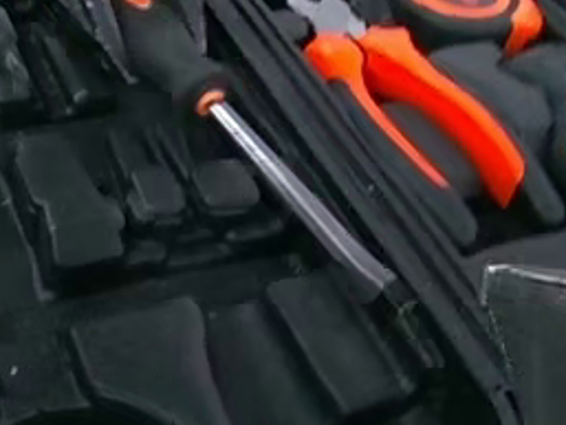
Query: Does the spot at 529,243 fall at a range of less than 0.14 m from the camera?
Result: Nope
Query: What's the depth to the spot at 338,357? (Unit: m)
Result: 0.224 m
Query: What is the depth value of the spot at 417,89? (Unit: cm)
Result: 30.6 cm
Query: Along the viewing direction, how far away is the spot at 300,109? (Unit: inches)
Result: 11.2 in
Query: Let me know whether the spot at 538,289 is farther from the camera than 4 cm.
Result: Yep
